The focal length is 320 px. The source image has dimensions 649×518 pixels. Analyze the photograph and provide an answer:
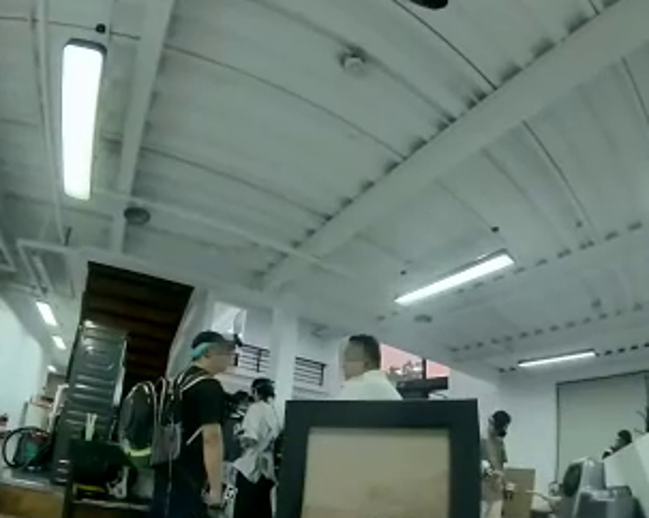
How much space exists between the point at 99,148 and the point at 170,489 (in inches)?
88.66

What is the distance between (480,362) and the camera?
5.707 meters

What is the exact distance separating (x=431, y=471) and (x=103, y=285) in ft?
12.754

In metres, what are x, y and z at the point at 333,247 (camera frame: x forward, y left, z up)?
(2.847, -0.071, 0.097)

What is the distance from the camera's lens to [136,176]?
87.92 inches

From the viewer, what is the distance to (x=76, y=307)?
381.5 centimetres

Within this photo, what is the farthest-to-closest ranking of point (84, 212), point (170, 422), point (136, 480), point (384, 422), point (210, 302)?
point (210, 302) > point (84, 212) > point (136, 480) > point (170, 422) > point (384, 422)

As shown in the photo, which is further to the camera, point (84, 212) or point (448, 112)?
point (84, 212)

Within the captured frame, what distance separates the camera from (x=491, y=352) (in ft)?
17.979

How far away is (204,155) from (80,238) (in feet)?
5.820

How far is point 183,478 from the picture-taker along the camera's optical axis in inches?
43.26

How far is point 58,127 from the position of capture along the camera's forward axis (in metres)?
1.683

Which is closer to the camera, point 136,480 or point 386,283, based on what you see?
point 136,480

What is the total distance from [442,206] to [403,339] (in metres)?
2.752

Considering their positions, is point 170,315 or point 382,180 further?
point 170,315

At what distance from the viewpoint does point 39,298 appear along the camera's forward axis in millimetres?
3363

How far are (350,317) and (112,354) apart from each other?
117.12 inches

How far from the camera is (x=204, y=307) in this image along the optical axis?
3448mm

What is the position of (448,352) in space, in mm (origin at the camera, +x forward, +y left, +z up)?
(5493, -2115, -1415)

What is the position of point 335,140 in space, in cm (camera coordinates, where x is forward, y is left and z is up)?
(221.0, -9.0, 75.3)

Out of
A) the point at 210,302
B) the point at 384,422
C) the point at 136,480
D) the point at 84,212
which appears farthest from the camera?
the point at 210,302

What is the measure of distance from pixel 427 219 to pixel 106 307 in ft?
11.314

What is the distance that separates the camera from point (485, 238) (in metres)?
3.012
